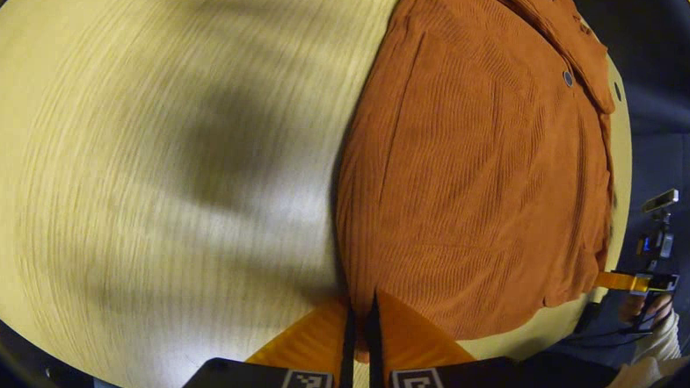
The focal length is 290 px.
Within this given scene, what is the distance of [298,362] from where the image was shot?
83 millimetres

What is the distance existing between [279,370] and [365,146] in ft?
0.401

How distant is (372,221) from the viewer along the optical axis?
0.488 ft

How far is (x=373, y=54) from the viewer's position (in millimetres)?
144

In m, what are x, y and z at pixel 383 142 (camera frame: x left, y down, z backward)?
(-0.021, -0.031, -0.148)

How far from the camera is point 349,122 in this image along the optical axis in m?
0.145

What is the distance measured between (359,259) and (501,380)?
0.102m

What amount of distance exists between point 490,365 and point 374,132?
0.133 metres

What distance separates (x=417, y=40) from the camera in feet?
0.487

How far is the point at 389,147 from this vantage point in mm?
149

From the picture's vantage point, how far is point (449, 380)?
6.3 cm

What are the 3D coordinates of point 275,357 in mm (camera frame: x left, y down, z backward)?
(26, 68, -85)

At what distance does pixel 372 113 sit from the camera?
0.144 m

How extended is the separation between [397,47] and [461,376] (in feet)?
0.601

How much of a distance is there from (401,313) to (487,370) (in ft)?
0.193

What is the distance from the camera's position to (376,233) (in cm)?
15.0

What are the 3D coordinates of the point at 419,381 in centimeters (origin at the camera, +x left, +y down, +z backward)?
(-2.1, 6.5, -6.5)

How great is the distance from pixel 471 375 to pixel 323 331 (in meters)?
0.065
